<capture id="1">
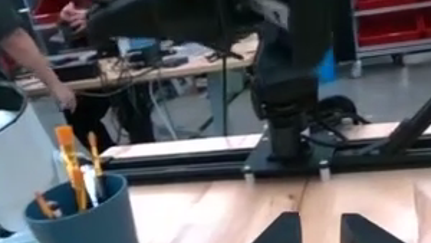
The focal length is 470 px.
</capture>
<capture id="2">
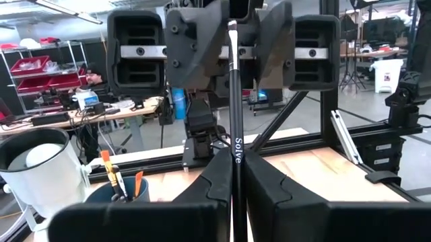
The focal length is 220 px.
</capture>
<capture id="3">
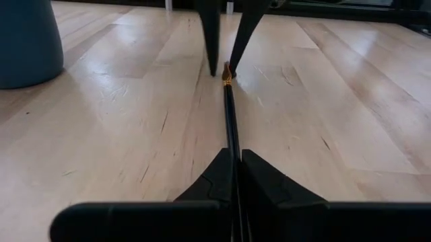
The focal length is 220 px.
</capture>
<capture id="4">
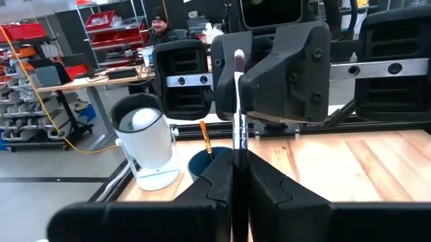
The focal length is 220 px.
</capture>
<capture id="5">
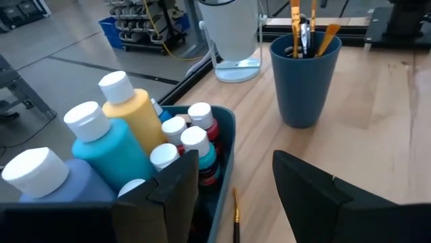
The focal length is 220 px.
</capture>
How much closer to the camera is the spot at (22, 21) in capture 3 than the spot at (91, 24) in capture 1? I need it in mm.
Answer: 113 millimetres.
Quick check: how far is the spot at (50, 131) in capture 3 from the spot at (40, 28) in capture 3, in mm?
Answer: Approximately 93 millimetres.
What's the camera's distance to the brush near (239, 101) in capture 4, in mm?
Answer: Approximately 94 millimetres.
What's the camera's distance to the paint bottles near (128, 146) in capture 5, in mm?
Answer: Approximately 191 millimetres.
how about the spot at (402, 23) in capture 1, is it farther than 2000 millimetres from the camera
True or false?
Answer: True.
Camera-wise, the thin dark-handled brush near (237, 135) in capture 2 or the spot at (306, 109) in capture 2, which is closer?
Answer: The thin dark-handled brush near (237, 135) in capture 2.
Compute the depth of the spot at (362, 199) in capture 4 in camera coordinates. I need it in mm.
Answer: Approximately 384 millimetres.
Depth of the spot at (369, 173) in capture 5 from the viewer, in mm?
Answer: Approximately 260 millimetres.
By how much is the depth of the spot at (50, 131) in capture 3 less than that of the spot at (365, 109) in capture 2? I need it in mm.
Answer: 3098 millimetres.
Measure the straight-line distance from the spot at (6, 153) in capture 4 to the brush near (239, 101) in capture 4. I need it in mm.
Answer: Approximately 3672 millimetres.
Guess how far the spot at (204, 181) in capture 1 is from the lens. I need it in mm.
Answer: Approximately 682 millimetres.
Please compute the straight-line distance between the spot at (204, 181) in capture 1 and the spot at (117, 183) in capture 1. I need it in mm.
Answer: Approximately 264 millimetres.
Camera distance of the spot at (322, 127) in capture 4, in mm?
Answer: Approximately 580 millimetres.
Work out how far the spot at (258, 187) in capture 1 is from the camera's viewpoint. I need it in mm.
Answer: Approximately 627 millimetres.
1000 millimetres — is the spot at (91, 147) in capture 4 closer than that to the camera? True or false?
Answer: False.
